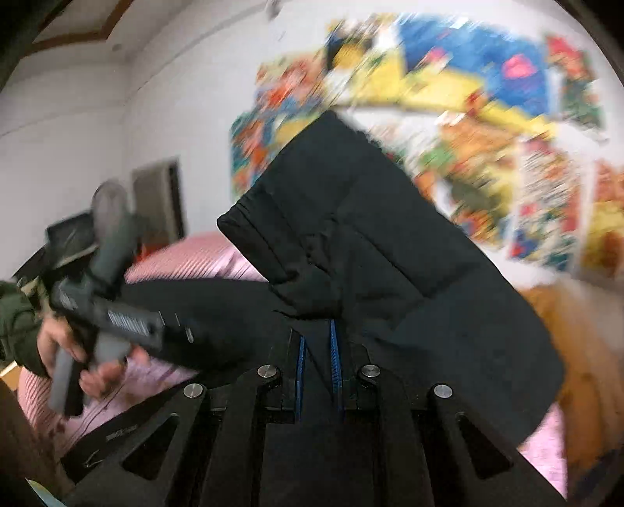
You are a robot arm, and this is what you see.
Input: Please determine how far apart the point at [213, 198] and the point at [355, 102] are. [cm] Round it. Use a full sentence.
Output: In the real scene, the point at [213, 198] and the point at [355, 102] are separated by 89 centimeters, point to point.
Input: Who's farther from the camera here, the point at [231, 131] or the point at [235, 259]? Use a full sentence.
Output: Ranking the point at [231, 131] and the point at [235, 259] by depth, the farther comes out as the point at [231, 131].
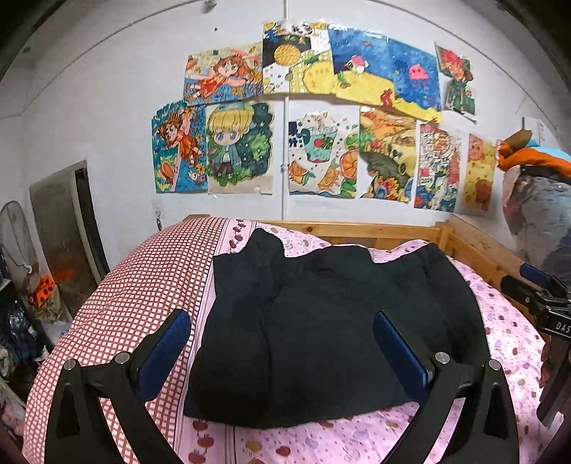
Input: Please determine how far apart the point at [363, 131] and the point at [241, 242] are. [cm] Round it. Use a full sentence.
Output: In the real scene, the point at [363, 131] and the point at [241, 242] are separated by 59 centimeters, point to point.
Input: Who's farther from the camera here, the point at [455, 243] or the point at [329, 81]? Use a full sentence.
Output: Ranking the point at [455, 243] and the point at [329, 81] by depth, the farther comes out as the point at [455, 243].
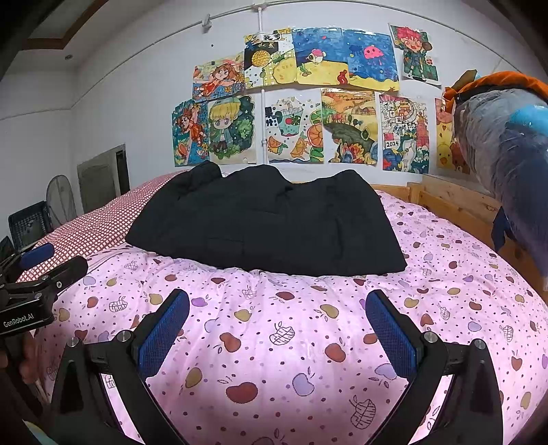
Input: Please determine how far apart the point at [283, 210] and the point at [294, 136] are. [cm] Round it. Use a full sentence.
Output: In the real scene, the point at [283, 210] and the point at [294, 136] are separated by 67 centimeters, point to point.
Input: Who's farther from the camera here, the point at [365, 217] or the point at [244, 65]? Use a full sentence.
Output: Ranking the point at [365, 217] and the point at [244, 65] by depth, the farther comes out as the point at [244, 65].
